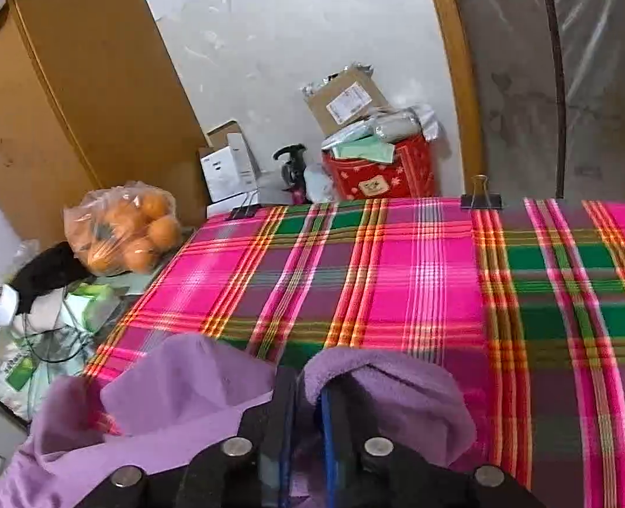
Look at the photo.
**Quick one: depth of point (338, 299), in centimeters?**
Roughly 32.1 centimeters.

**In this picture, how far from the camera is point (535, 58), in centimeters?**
Roughly 86.9 centimeters from the viewpoint.

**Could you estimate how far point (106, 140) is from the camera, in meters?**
Point (106, 140) sits about 0.781 meters away.

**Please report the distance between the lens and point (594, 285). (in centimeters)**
About 24.4 centimeters from the camera.

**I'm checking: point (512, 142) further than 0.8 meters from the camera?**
yes

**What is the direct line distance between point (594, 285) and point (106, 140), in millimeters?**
Looks like 995 millimeters.

